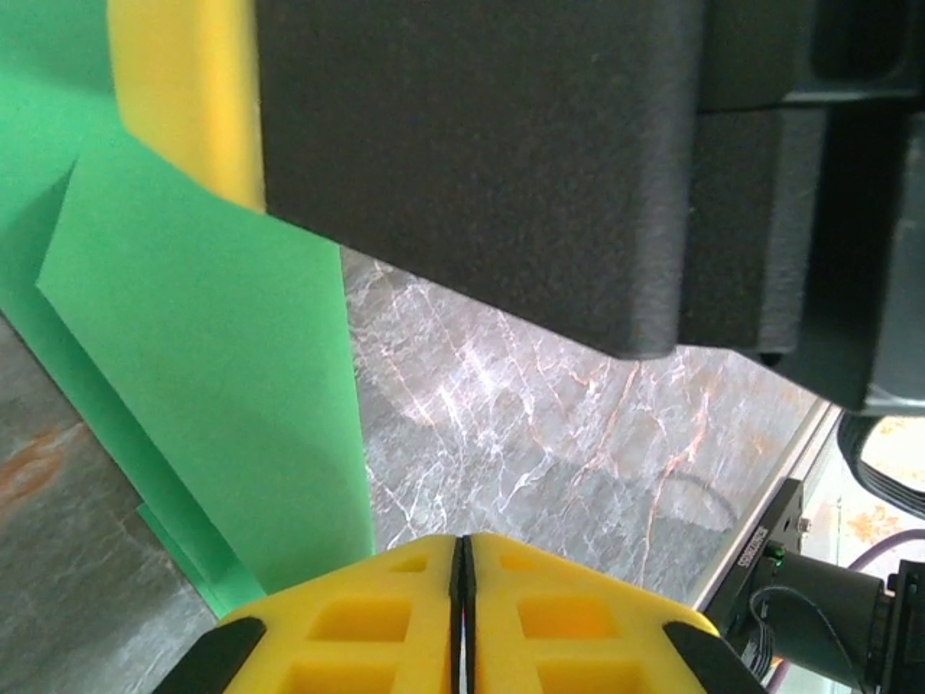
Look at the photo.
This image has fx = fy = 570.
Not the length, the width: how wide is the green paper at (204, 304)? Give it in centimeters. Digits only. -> 3.9
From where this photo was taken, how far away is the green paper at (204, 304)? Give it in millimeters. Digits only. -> 83
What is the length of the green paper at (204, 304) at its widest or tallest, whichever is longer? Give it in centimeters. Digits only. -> 7.4
